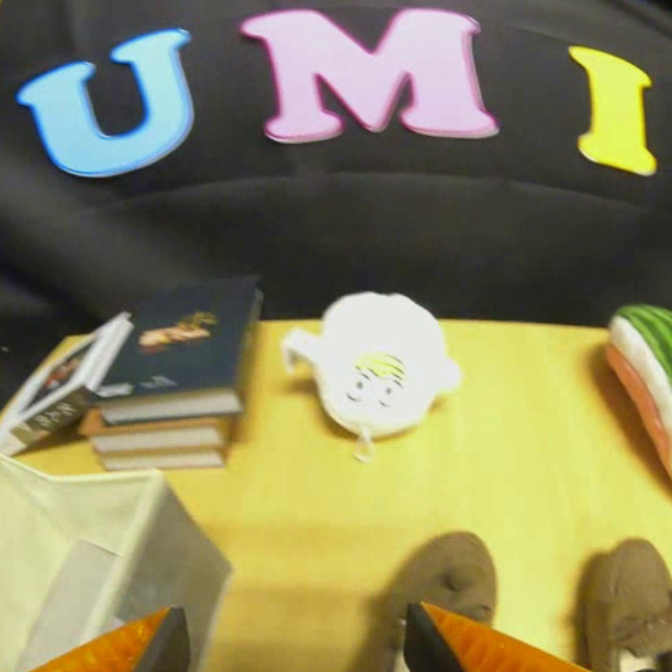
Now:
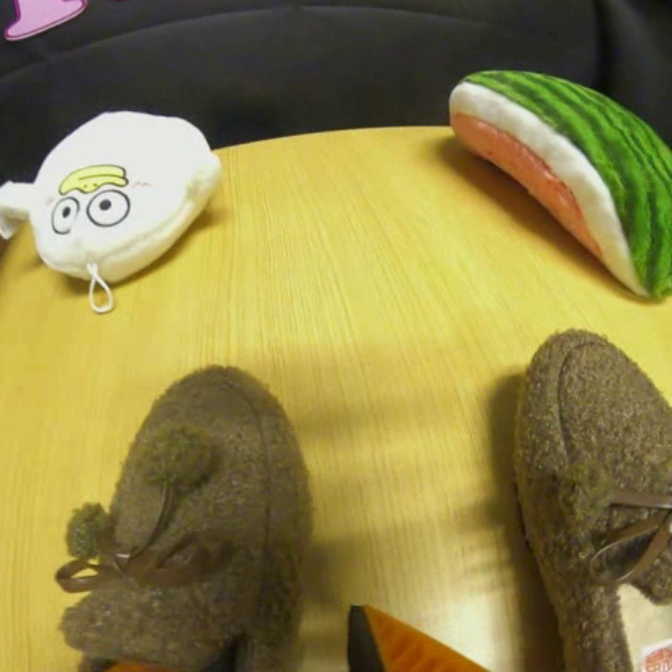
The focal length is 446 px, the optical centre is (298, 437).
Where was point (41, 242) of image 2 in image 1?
[329, 395]
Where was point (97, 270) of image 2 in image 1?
[368, 432]
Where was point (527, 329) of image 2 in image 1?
[614, 528]
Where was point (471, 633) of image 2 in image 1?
out of view
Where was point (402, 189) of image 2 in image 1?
[559, 397]
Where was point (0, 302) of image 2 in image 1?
[260, 412]
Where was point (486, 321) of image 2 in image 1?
[593, 517]
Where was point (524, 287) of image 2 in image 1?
[620, 497]
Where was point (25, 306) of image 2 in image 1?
[285, 425]
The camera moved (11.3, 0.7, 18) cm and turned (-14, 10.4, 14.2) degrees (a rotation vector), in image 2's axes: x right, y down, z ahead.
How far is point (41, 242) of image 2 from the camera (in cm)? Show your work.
In image 1: (329, 395)
Lens distortion: too large to triangulate
Estimated depth ≈ 25.7 cm
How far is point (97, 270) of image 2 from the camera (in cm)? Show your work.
In image 1: (368, 432)
Lens distortion: too large to triangulate
Estimated depth ≈ 27.0 cm
